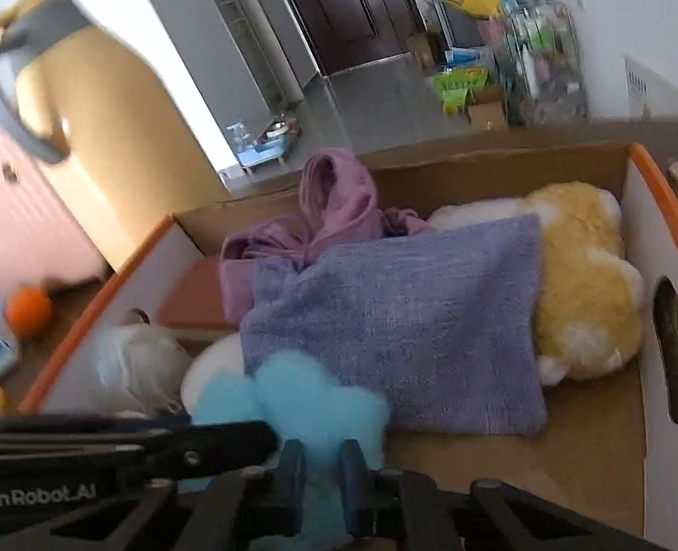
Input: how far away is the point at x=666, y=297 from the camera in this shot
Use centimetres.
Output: I'd say 15.3 centimetres.
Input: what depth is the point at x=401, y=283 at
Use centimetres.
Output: 18.3 centimetres, roughly.
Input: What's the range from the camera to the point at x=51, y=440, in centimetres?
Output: Roughly 10.1 centimetres from the viewpoint.
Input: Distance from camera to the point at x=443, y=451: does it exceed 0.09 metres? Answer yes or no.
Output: yes
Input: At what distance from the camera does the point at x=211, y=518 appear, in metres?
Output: Estimated at 0.075 metres.
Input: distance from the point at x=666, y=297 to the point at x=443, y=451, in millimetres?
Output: Roughly 121 millimetres in a straight line.
